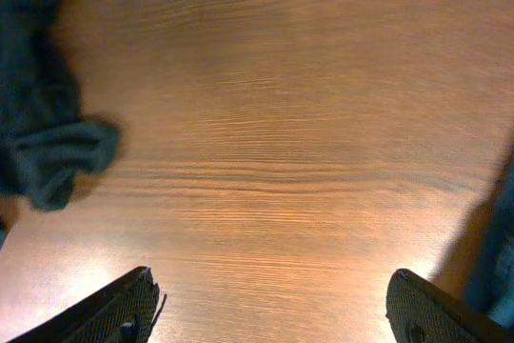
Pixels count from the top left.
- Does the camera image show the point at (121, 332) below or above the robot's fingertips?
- Below.
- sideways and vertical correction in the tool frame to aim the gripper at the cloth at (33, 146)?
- Left: 10.1 in, down: 1.6 in.
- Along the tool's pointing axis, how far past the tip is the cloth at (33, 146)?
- Roughly 9.3 in.
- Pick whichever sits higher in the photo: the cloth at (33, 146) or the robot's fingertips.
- The cloth at (33, 146).
